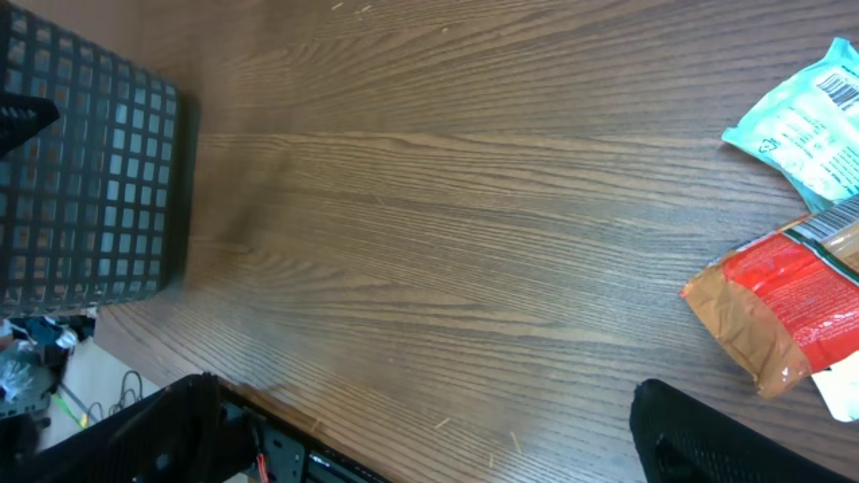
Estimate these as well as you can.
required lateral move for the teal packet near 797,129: right
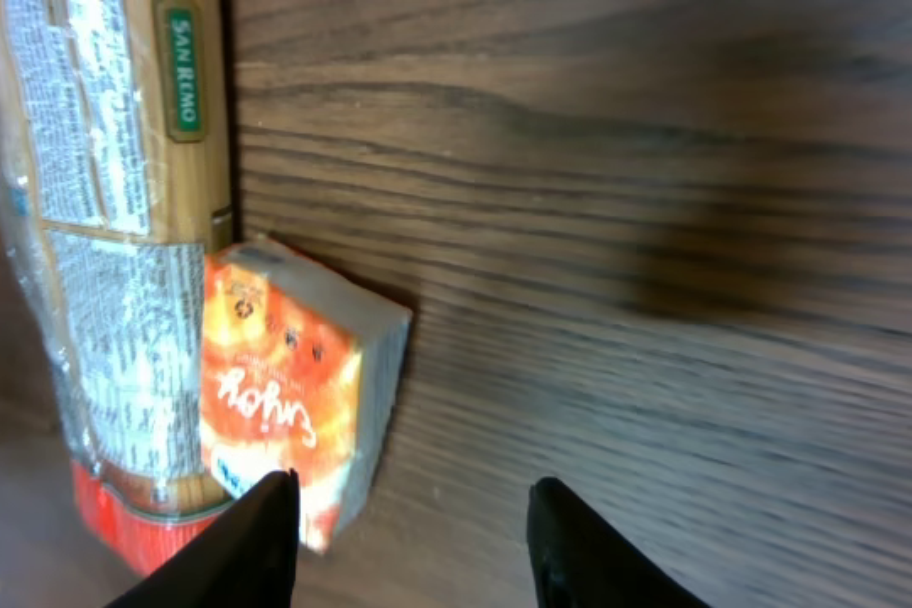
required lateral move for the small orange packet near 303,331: left
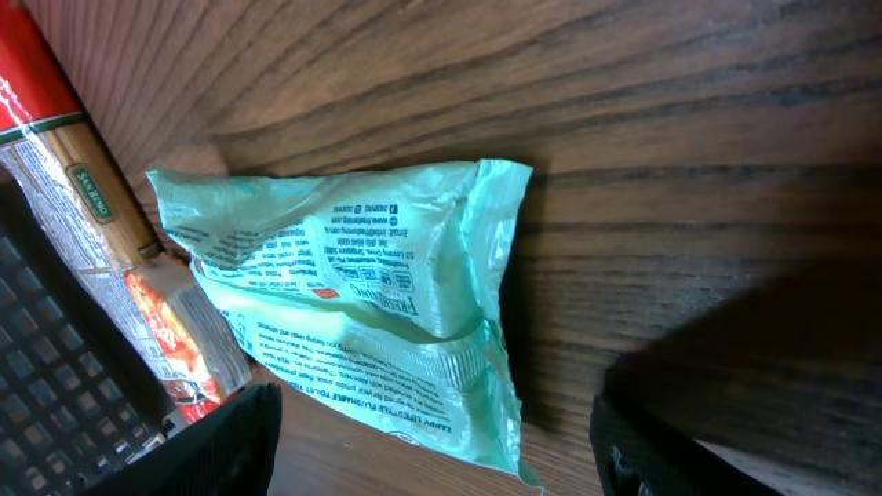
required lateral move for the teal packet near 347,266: left
